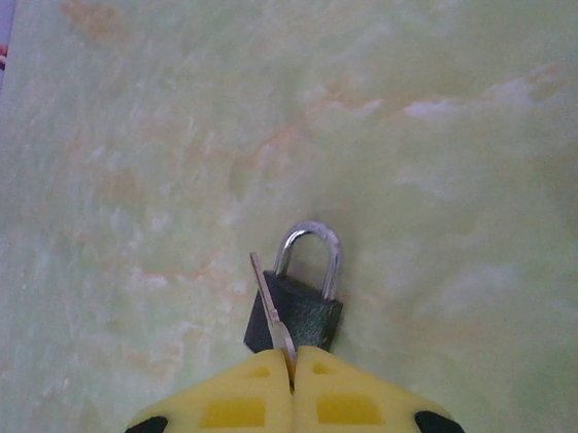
[INFO] range to the point at (2, 227) (cm): 40
[INFO] viewer distance to the point at (441, 148) (cm): 12
[INFO] depth order the point at (470, 422) vs the point at (144, 208) - farther: point at (144, 208)
[INFO] more distant: the point at (204, 32) or the point at (482, 12): point at (204, 32)
[INFO] the point at (121, 269) camera range (cm): 23
